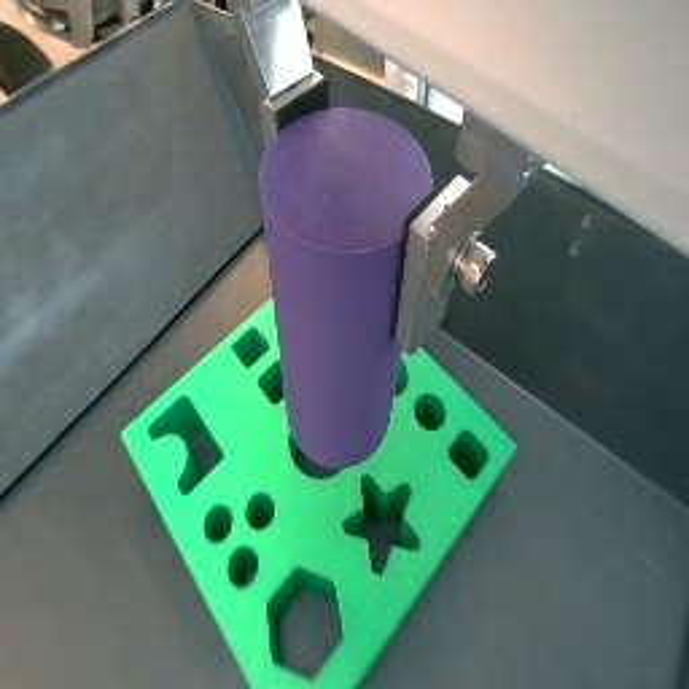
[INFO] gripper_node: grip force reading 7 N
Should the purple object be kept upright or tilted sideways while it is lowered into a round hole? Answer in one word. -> Upright
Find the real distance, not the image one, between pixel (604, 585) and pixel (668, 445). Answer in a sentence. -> The real-world distance between pixel (604, 585) and pixel (668, 445) is approximately 10.5 centimeters.
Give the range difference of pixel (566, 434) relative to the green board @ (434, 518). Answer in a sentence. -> The offset in depth of pixel (566, 434) relative to the green board @ (434, 518) is 8.1 centimeters.
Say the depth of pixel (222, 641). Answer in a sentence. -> The z-distance from the camera to pixel (222, 641) is 32.0 centimeters.
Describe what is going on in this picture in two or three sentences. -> A metal gripper is holding a purple cylinder upright over a green board with cut-outs of various shapes, including a star and a hexagon. The board lies on a dark grey surface with raised grey walls around it.
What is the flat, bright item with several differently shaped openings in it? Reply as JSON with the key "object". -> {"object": "green shape-sorting board"}
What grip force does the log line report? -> 7 N
